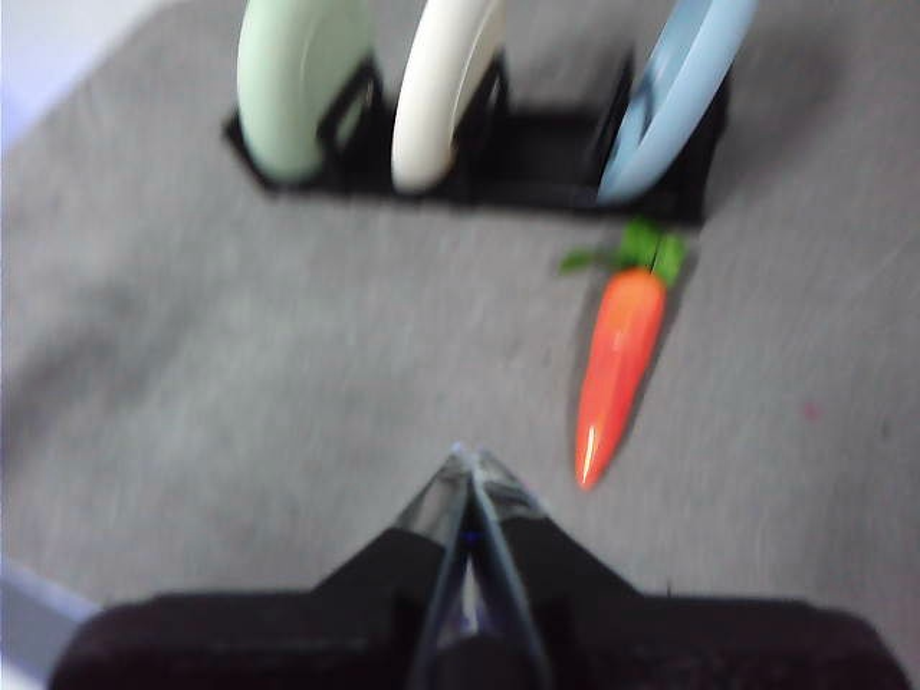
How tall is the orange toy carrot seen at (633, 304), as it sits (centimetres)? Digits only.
3.6
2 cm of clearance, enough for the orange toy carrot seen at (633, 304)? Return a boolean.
False
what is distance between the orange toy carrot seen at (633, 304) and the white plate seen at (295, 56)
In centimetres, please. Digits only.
28.6
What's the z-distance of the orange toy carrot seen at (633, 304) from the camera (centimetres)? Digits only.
39.3
